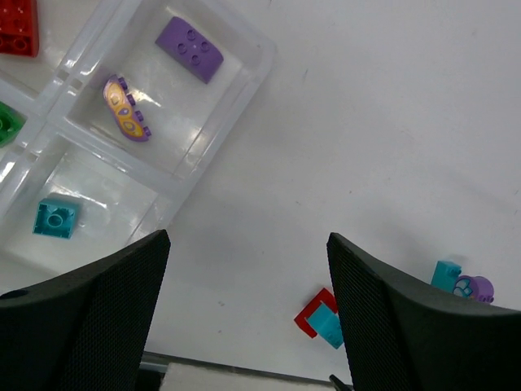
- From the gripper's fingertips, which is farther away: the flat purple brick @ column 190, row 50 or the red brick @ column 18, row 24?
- The red brick
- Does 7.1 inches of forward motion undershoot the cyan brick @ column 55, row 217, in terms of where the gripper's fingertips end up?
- No
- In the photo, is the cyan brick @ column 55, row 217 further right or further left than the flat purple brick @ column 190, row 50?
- Left
